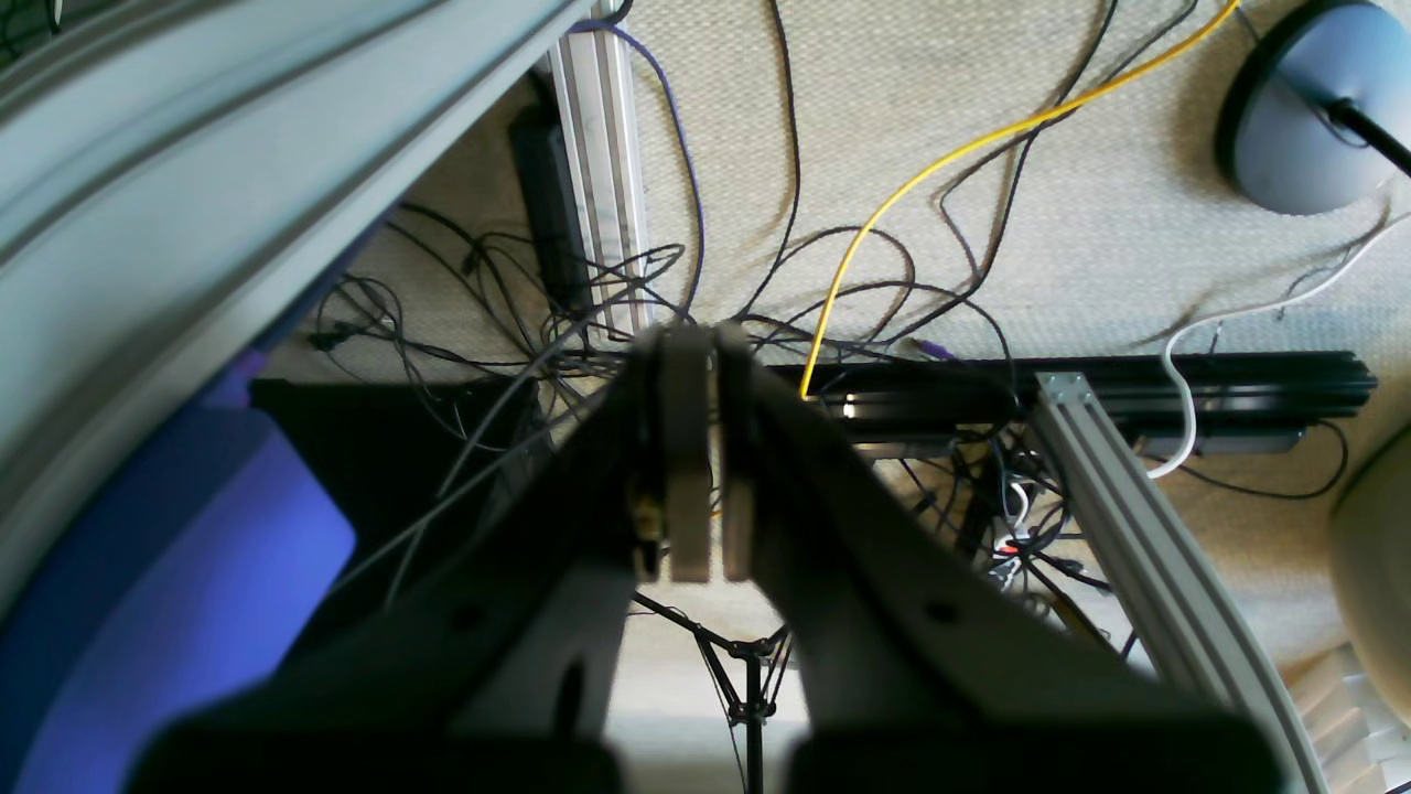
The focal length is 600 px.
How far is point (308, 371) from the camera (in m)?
0.836
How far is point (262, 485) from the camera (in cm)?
13.4
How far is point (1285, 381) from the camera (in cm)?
70.0
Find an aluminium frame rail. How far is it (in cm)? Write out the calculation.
Position in the image: (1145, 550)
Edges: (1128, 616), (1212, 565)
Span in pixels = sqrt((1212 - 1128)**2 + (616 - 565)**2) = 98 px
Real span ~ 8.4 cm
Depth = focal length * real span / span in pixels = 600 * 8.4 / 98 = 51.4 cm
